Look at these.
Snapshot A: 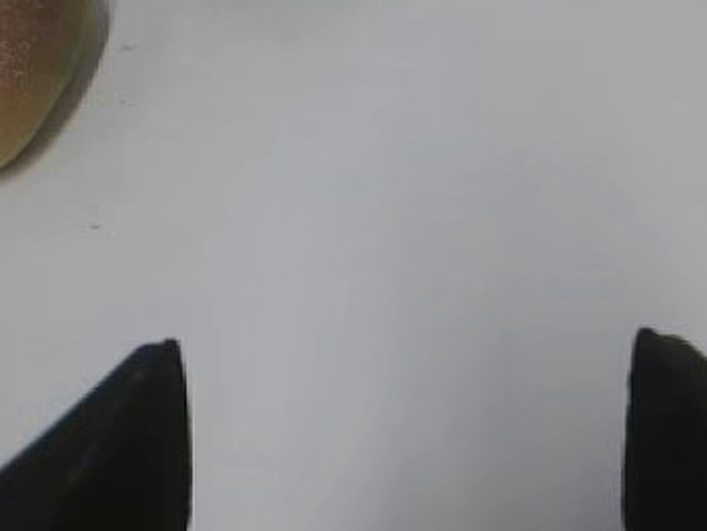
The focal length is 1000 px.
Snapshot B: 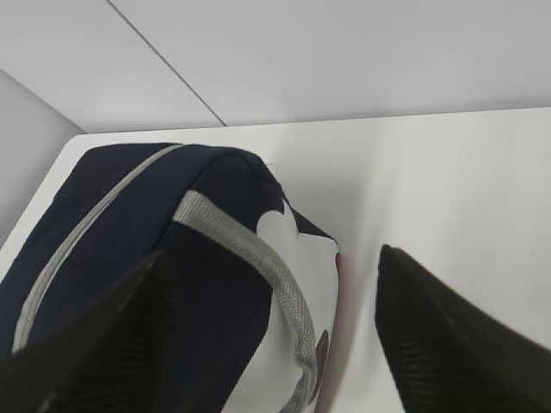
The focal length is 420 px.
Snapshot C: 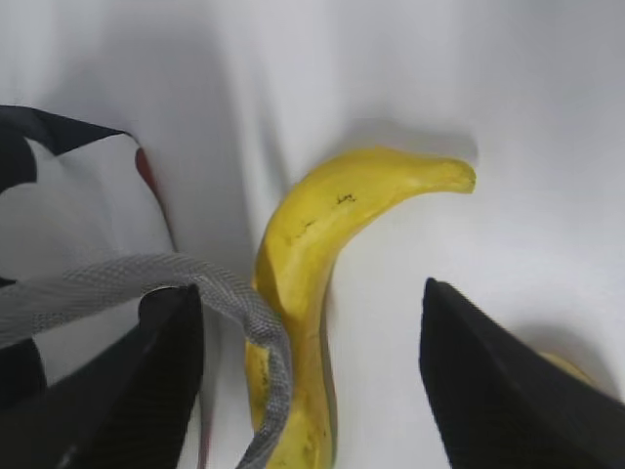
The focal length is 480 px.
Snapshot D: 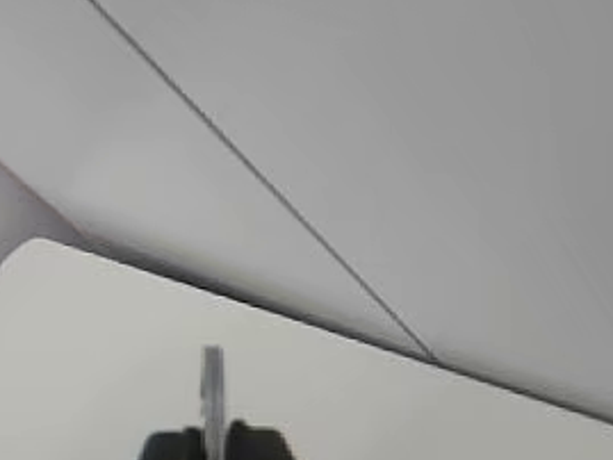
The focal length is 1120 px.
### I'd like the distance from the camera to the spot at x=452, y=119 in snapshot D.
About 24.7 cm

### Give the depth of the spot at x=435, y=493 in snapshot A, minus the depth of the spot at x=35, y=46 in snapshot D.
-7.1 cm

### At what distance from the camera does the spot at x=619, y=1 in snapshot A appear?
About 45.2 cm

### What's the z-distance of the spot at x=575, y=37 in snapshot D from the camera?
About 19.4 cm

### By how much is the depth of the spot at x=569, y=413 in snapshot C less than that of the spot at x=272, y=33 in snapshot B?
35.1 cm

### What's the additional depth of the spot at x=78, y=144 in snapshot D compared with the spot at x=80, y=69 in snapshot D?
About 11.4 cm

